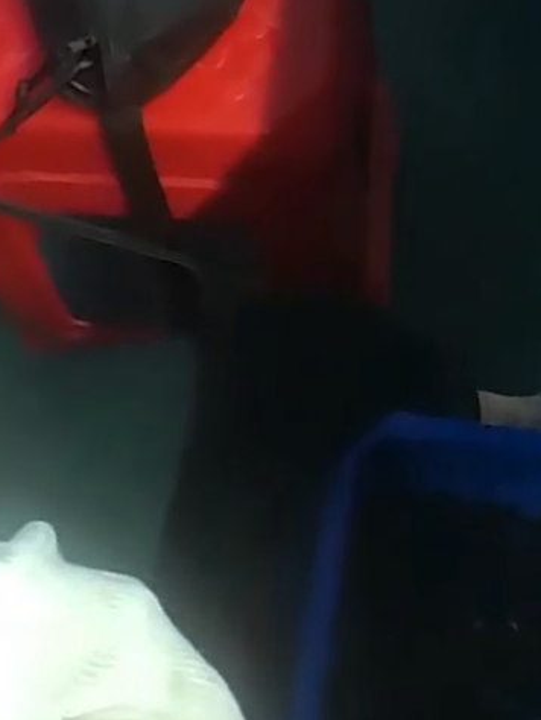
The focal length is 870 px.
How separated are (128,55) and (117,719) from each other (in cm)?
34.8

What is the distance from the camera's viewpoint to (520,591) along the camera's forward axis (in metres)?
0.717

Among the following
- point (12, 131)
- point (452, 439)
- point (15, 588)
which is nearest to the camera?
point (15, 588)

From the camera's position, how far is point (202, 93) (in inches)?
20.18

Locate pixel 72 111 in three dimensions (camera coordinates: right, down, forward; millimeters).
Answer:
(-113, -144, 507)

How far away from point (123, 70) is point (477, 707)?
52.3 cm

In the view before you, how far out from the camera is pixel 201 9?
1.627ft

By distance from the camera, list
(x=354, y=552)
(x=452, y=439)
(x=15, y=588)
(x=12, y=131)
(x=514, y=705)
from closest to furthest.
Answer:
(x=15, y=588) → (x=12, y=131) → (x=452, y=439) → (x=514, y=705) → (x=354, y=552)

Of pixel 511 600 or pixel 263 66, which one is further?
pixel 511 600

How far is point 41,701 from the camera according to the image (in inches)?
9.98

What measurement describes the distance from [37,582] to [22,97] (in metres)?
0.313

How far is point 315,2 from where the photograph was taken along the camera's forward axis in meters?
0.532

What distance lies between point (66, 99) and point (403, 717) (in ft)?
1.659

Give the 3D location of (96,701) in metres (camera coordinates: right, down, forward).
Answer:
(-0.048, 0.095, 0.264)

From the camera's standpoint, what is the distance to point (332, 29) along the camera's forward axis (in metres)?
0.527

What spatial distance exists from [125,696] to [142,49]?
0.348m

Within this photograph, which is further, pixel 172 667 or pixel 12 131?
pixel 12 131

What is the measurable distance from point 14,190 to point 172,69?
0.140m

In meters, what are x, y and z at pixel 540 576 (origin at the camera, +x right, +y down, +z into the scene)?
(0.222, 0.177, 0.719)

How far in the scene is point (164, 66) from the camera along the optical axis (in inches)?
19.74

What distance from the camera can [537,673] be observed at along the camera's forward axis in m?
0.681

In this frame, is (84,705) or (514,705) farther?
(514,705)

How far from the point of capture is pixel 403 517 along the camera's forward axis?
2.553 feet
